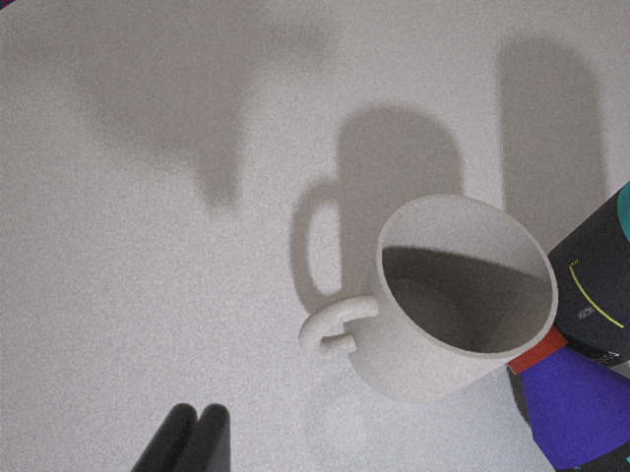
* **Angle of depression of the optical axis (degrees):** 57
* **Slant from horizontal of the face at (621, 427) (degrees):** 18
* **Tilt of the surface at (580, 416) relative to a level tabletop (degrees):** 48
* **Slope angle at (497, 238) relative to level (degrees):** 90
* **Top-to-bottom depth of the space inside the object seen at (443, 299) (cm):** 7.5
